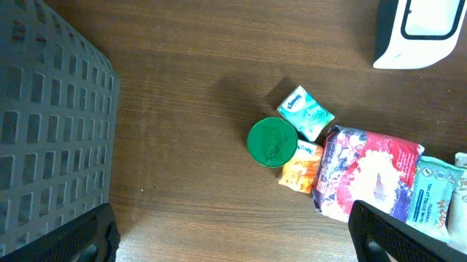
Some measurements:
Query: Should someone who says the green lid appears left of the gripper in the wrist camera view be corrected?
A: yes B: no
Result: A
Query: For the green lid to stay on its side of the gripper but get farther away, must it move left or right in the camera's view?
A: right B: left
Result: A
Query: If this image were displayed normally, would the part of the grey basket at [60, 81] show up on the right or left half?
A: right B: left
Result: B
